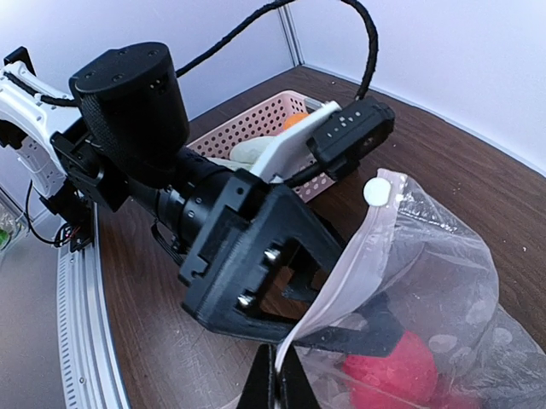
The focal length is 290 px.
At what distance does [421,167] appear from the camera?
1.404 feet

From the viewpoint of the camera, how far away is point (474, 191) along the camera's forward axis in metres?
0.366

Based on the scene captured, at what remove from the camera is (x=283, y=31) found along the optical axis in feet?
2.663

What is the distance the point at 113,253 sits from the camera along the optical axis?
0.489 m

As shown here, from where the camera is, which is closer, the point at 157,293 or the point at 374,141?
the point at 374,141

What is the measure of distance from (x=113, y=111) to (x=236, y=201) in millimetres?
77

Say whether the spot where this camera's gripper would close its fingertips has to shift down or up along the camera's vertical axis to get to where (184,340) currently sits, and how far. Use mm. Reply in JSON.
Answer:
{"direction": "down", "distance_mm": 127}

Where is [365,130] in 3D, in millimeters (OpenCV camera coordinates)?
(49, -40, 151)

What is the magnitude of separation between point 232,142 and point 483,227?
0.450m

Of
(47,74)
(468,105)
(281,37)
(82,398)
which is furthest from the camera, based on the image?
(281,37)

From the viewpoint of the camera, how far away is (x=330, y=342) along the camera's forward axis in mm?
107

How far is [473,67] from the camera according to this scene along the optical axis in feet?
1.281

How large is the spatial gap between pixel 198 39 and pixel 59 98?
1.997 feet

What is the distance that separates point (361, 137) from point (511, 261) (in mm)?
304

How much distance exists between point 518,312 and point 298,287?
274mm

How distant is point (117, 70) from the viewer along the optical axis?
124mm

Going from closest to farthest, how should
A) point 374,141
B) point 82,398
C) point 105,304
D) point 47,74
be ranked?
point 374,141, point 82,398, point 105,304, point 47,74

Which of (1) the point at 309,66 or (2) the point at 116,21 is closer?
(2) the point at 116,21

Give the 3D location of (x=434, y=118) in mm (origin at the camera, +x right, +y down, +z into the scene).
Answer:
(314, -167, 502)

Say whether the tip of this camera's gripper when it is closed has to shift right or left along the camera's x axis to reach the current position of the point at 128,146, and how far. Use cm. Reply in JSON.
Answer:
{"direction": "left", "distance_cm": 8.2}

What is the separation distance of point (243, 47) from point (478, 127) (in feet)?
2.196

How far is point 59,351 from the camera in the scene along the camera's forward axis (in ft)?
1.166

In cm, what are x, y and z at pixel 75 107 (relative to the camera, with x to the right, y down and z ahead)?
(-18.1, -8.5, 20.7)

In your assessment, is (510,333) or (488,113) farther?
(488,113)

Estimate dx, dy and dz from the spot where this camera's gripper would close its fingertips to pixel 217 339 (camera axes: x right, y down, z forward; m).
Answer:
(-0.076, 0.116, 0.237)

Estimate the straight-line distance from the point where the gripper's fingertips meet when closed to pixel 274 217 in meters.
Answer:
0.054

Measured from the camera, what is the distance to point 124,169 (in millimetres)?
155
